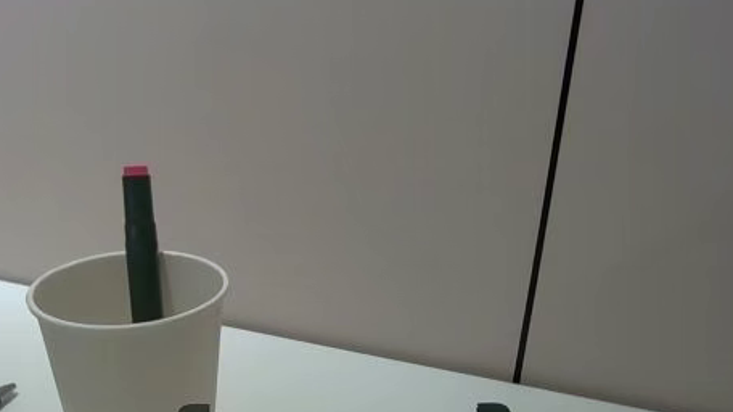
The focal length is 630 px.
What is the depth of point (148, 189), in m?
0.314
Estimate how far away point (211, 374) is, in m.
0.295
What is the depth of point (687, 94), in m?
0.335
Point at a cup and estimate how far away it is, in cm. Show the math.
Pixel: (127, 377)
Opposite edges: (60, 393), (217, 344)
Size in the image = √((217 - 60)² + (393 - 344)²) = 164 px
Actual size ≈ 7.1 cm
Distance = focal length × actual size / size in the image = 630 × 7.1 / 164 = 27.3 cm
